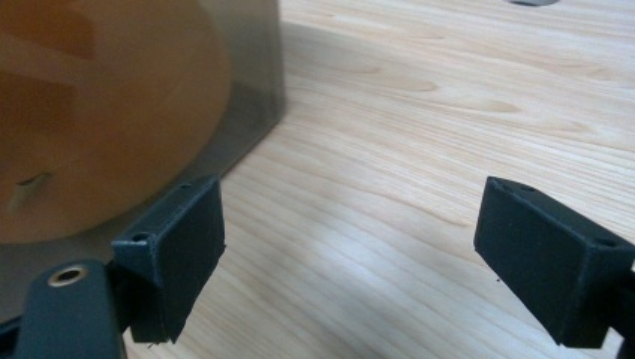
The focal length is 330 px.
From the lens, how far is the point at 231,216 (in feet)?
0.535

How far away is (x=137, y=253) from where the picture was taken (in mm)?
62

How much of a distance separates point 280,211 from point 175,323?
95 mm

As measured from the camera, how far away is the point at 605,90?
200 mm

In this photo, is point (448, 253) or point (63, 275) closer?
point (63, 275)

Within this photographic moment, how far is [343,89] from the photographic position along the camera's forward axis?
0.725ft

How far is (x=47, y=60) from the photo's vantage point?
95 mm

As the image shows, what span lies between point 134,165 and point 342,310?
10.3cm

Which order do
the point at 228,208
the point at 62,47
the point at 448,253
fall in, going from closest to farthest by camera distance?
1. the point at 62,47
2. the point at 448,253
3. the point at 228,208

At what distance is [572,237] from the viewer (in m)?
0.064

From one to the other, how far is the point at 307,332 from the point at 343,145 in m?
0.102

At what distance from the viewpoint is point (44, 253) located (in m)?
0.122

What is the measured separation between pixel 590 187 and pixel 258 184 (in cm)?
16.5

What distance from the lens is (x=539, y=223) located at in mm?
73

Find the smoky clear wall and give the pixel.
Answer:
(247, 90)

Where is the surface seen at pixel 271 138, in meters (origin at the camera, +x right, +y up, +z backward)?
(-0.027, 0.025, -0.196)

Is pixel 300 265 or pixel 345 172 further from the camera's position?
pixel 345 172

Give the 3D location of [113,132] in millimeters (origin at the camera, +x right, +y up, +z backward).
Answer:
(-75, 17, -119)
